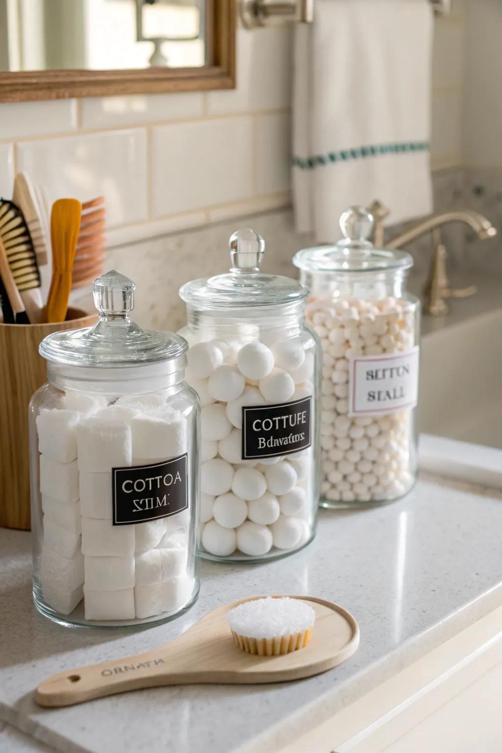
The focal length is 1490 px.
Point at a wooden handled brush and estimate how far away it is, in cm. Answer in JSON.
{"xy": [63, 254], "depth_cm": 105.0}
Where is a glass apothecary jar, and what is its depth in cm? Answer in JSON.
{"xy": [113, 472], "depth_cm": 89.7}
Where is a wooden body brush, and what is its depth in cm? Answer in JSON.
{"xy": [209, 660], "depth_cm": 87.8}
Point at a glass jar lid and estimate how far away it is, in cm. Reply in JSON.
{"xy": [113, 333], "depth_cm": 92.7}
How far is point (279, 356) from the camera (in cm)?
99.9
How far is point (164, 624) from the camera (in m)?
0.932
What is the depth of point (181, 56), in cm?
126.8
